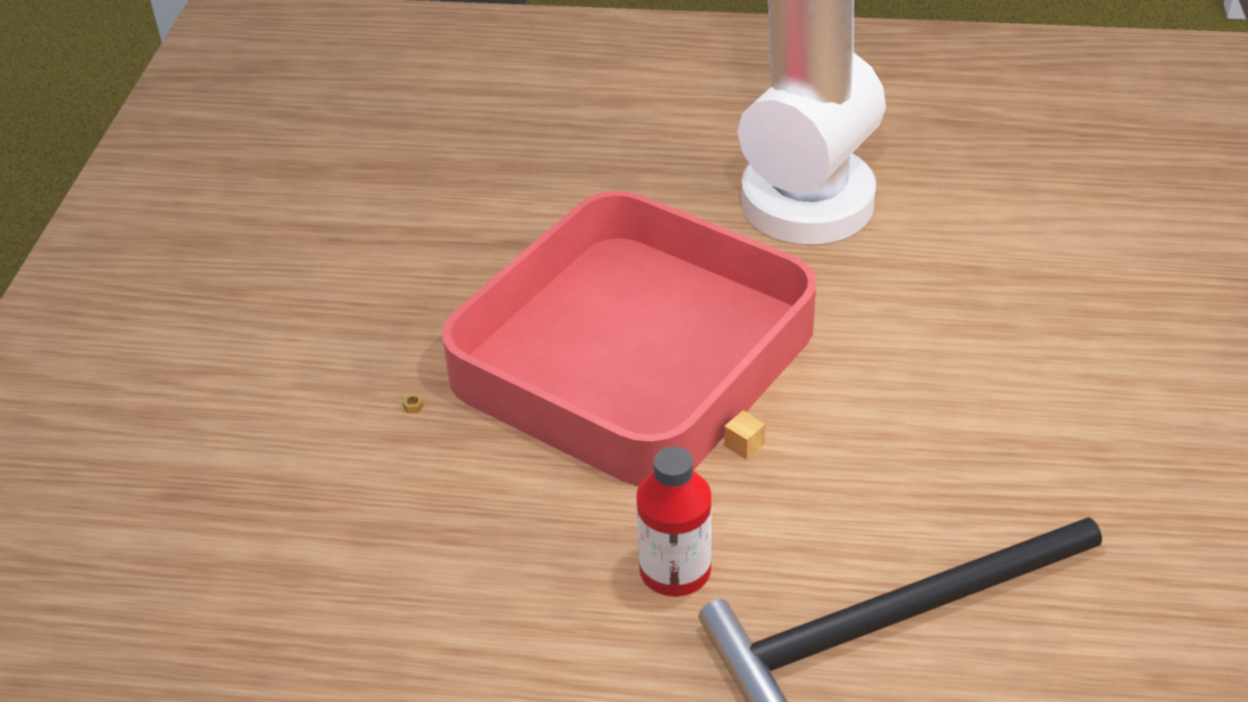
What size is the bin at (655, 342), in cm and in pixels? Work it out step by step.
Real size ≈ 27.3 cm
Edges: (504, 268), (762, 395)
Size in the image = √((762 - 504)² + (395 - 268)²) = 288 px
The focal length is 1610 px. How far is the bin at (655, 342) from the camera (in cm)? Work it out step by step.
Distance from the camera = focal length · real size / size in the image = 1610 · 27.3 / 288 = 152.6 cm
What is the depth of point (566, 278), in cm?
158.4
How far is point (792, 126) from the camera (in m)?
1.533
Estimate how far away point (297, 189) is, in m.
1.712
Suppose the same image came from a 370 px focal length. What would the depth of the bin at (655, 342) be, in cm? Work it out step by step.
Distance from the camera = focal length · real size / size in the image = 370 · 27.3 / 288 = 35.1 cm
